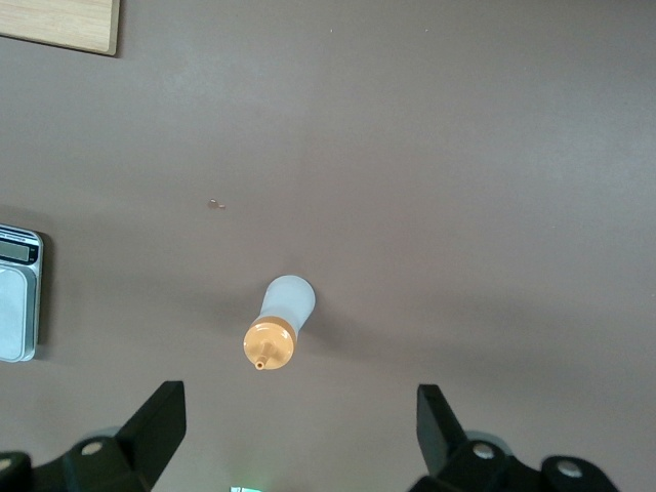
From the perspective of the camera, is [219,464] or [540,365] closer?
[540,365]

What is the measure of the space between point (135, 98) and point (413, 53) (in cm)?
37.2

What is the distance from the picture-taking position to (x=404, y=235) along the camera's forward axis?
21.25 inches

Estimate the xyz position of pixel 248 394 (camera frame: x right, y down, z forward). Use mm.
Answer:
(-125, 223, 603)

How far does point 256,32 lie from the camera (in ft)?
1.658

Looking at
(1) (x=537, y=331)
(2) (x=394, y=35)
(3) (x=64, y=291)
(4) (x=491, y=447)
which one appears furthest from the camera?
(3) (x=64, y=291)

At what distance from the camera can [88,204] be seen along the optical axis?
22.24 inches

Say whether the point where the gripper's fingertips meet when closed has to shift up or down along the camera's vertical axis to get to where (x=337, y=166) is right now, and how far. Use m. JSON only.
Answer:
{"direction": "up", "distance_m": 0.168}

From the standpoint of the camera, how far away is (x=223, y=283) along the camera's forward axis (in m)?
0.572

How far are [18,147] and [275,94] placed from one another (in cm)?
37.6

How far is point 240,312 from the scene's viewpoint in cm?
57.8

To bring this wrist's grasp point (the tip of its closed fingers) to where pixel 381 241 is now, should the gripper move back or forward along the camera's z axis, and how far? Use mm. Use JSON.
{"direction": "forward", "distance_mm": 380}

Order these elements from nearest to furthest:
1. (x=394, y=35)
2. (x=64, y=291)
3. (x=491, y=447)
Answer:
(x=491, y=447)
(x=394, y=35)
(x=64, y=291)

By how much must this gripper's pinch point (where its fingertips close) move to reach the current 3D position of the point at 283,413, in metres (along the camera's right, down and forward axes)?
(-0.061, 0.194, 0.440)

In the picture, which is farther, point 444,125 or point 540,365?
point 540,365

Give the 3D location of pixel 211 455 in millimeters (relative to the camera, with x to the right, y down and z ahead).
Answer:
(-190, 332, 628)

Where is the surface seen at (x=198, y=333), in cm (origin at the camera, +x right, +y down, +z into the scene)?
(-19.7, 12.8, 59.0)

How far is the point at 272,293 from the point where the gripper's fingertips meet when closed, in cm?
35.6

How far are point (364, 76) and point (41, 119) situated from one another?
0.450 metres

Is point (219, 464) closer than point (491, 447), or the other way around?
point (491, 447)

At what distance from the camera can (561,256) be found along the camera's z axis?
0.529m

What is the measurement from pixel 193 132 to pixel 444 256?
38.0 cm

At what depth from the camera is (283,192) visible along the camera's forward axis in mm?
541

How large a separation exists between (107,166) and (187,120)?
0.442 feet

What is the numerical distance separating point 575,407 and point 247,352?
0.482 m

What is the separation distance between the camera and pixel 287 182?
0.538 metres

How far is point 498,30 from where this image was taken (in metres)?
0.484
